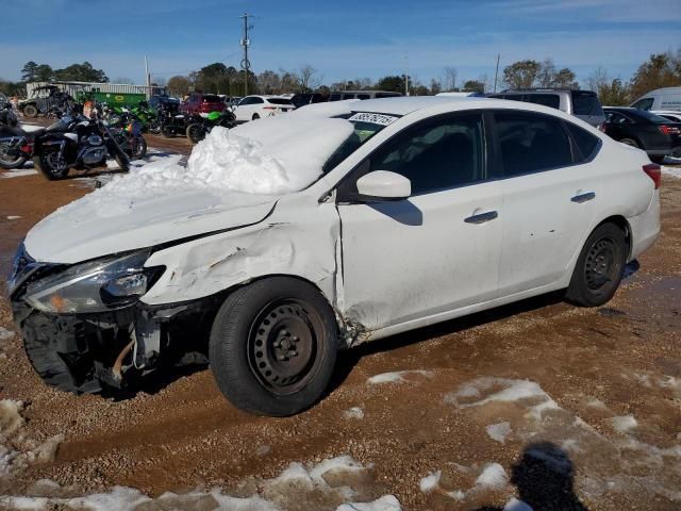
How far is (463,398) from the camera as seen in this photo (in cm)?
351

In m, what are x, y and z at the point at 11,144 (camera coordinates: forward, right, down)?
(12.66, -6.92, -2.34)

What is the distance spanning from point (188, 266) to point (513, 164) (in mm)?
2338

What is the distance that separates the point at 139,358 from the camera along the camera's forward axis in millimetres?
2955

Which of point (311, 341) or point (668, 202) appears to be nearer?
point (311, 341)

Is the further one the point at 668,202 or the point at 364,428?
the point at 668,202

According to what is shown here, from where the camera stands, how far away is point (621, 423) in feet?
10.6

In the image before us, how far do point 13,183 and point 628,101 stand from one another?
3203cm

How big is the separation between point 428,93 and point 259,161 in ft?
146

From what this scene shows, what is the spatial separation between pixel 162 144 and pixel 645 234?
55.9ft

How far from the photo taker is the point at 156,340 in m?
2.96

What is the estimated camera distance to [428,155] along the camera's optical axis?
3.77 meters

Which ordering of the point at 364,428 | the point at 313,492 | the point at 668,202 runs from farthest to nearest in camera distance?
the point at 668,202
the point at 364,428
the point at 313,492

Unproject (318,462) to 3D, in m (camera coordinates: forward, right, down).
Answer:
(2.89, -0.10, 0.99)

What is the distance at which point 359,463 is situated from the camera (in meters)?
2.88

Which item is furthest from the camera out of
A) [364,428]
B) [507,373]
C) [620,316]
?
[620,316]

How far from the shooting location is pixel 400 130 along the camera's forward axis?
3.66 meters

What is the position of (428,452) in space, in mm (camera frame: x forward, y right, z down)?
(2977, 434, 975)

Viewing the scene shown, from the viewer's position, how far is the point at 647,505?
102 inches

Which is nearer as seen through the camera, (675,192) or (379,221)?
(379,221)

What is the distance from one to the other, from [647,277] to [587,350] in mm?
2311

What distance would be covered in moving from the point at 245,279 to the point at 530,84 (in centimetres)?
4359

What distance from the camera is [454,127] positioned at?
392cm
